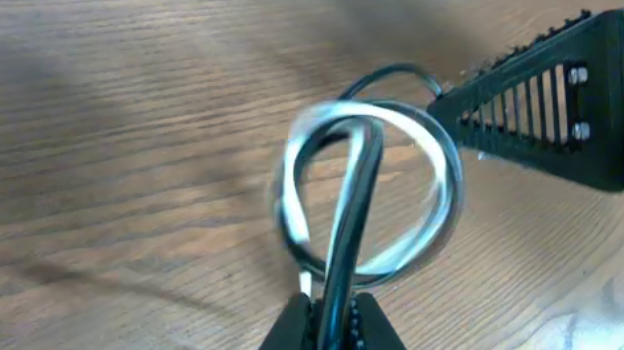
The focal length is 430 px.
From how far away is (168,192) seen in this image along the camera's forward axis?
0.877 feet

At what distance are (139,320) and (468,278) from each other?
0.803ft

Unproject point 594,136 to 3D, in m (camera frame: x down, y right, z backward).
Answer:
(-0.014, 0.105, -0.153)

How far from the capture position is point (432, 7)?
0.45 metres

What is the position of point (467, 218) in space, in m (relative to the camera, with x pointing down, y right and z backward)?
(0.038, 0.134, -0.365)

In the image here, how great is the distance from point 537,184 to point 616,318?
15.0 cm

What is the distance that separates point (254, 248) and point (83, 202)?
10.1cm

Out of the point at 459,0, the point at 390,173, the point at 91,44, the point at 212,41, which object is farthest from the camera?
the point at 459,0

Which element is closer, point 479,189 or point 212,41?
point 212,41

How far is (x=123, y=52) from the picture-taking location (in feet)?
0.94

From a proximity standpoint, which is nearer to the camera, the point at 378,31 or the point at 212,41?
the point at 212,41

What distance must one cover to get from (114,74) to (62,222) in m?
0.10

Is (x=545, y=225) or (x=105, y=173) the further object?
(x=545, y=225)

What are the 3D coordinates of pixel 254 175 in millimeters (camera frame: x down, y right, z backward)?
(0, -39, -295)

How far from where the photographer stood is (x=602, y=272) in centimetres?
41.8

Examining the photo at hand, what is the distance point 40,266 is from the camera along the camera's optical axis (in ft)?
0.75

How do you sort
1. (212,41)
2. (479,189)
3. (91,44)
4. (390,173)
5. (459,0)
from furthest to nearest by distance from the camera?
(459,0) > (479,189) > (390,173) > (212,41) > (91,44)

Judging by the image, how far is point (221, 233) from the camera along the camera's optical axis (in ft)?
0.89

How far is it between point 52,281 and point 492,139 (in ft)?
0.74

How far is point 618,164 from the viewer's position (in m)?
0.15

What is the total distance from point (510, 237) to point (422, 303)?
4.82 inches

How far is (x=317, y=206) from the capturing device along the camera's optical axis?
0.31 metres

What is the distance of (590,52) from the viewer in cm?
14.6
